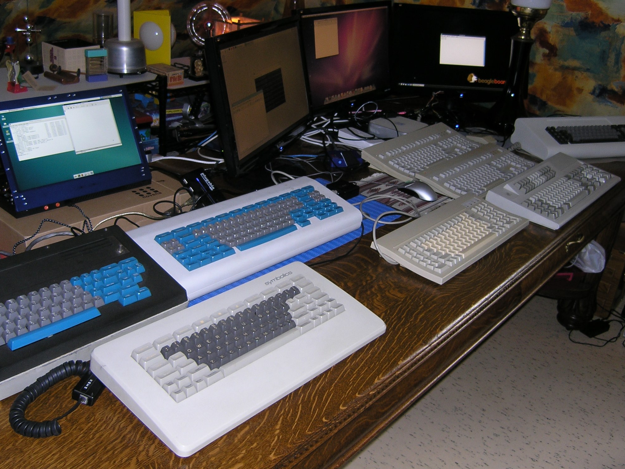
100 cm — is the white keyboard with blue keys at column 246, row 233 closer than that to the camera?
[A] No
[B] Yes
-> A
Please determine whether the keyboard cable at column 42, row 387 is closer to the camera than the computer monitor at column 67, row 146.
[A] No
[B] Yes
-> B
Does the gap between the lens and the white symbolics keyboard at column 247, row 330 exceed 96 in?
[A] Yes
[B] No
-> B
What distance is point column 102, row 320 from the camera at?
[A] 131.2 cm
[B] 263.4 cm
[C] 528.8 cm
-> A
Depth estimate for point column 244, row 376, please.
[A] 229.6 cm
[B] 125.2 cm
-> B
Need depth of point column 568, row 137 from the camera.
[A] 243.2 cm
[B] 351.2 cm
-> A
